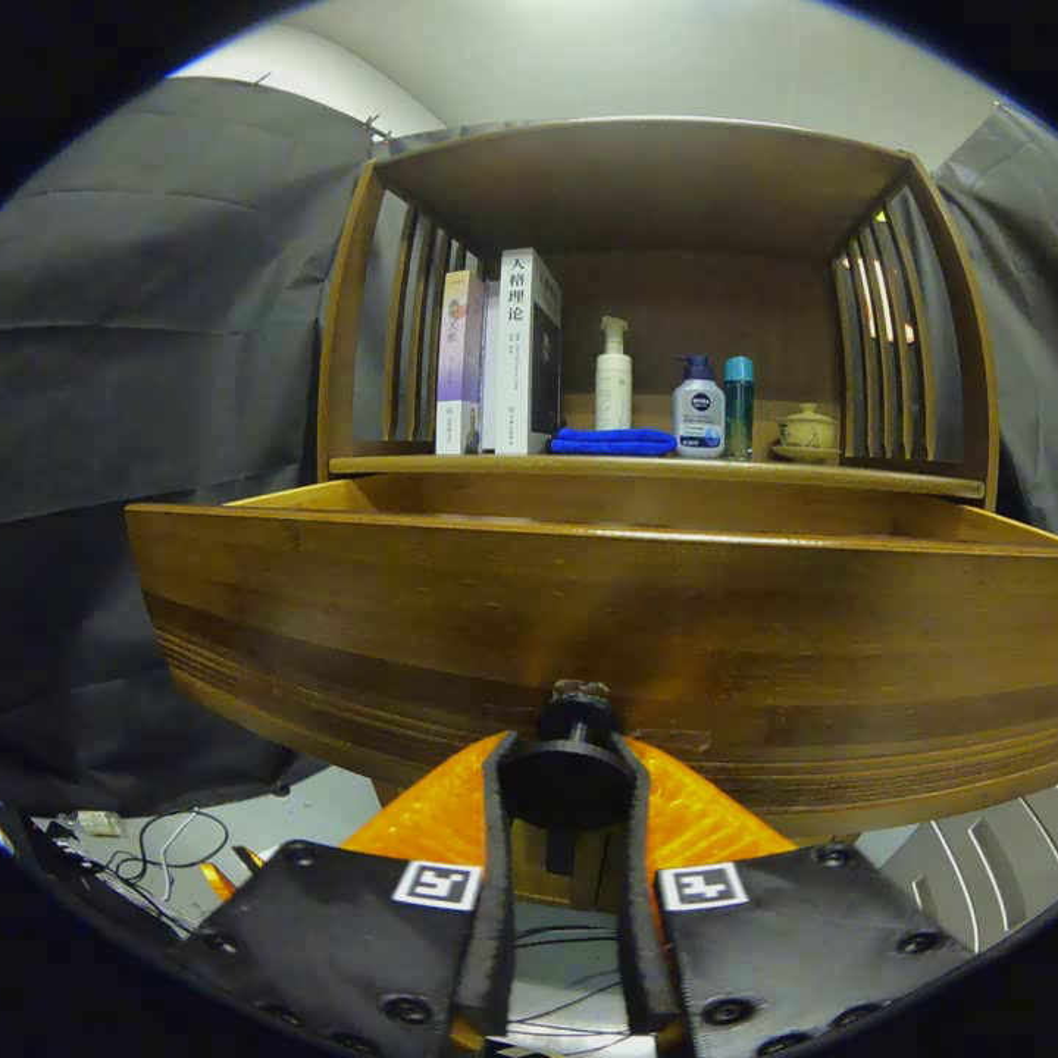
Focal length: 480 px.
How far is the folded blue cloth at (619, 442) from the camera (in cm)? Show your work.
Real size ≈ 13.6 cm
Edge pixels: (550, 442), (676, 442)
Size in the image = 676 − 550 = 126 px
Depth = focal length × real size ÷ size in the image = 480 × 13.6 ÷ 126 = 51.8 cm
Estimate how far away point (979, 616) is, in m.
0.109
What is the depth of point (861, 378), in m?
0.526
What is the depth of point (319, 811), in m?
0.808
